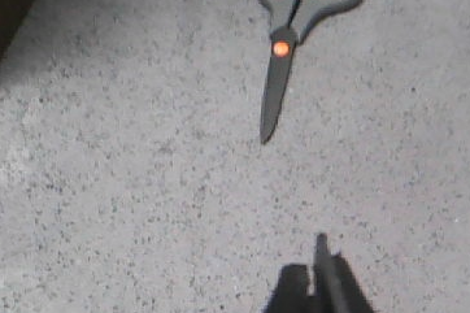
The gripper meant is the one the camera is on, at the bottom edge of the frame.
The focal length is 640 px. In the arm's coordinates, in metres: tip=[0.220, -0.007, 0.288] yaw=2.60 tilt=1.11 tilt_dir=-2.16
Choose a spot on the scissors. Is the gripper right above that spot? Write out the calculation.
Scissors: at (300, 8)
Going straight down, the gripper lands: below the image
Error right in the image ≈ 0.006 m
Error up in the image ≈ 0.324 m
Image right, in the arm's axes = (cos(yaw), sin(yaw)) = (cos(2.60), sin(2.60)) = (-0.857, 0.516)
Image up, in the arm's axes = (-sin(yaw), cos(yaw)) = (-0.516, -0.857)
Move = error right * image right + error up * image up = 0.006 * (-0.857, 0.516) + 0.324 * (-0.516, -0.857) = (-0.172, -0.275) m
Goal = tip + move = (0.220, -0.007) + (-0.172, -0.275) = (0.048, -0.282) m
Distance to move = sqrt((-0.172)^2 + (-0.275)^2) = 0.324 m
Lined up (within 0.02 m)? 0.324 >= 0.02, so no
